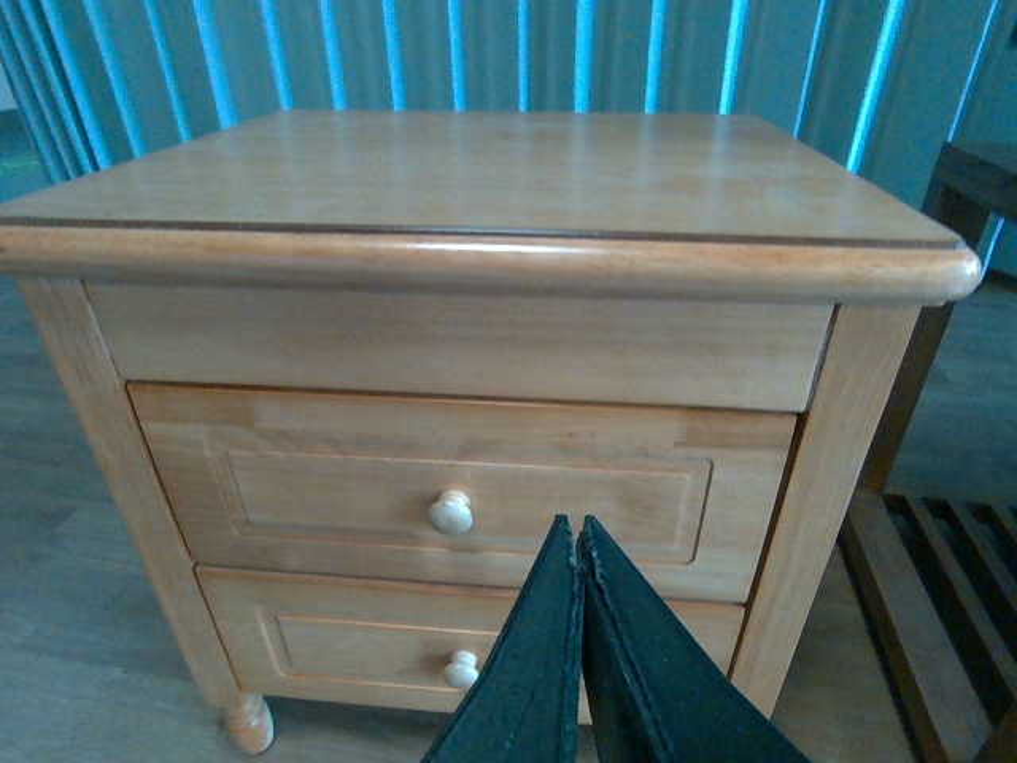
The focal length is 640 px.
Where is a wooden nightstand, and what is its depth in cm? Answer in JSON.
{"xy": [323, 326], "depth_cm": 31.2}
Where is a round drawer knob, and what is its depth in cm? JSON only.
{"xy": [450, 512], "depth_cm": 35.2}
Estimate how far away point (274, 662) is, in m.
0.484
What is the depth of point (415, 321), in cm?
30.5
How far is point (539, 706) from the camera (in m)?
0.061
